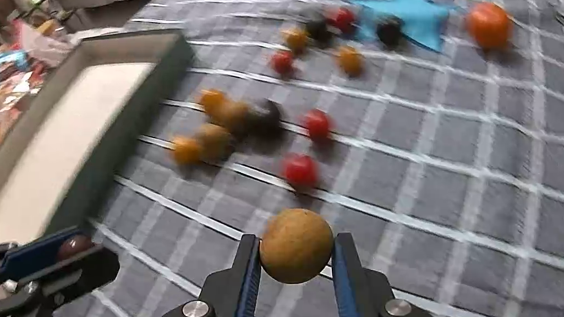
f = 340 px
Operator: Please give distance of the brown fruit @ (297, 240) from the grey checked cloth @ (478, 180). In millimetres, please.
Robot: Looks like 131 millimetres.
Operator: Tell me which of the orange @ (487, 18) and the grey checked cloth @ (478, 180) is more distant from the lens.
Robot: The farther one is the orange.
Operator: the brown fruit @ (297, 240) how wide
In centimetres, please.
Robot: 2.5 centimetres
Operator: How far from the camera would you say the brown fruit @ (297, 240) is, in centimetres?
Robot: 11.0 centimetres or so.
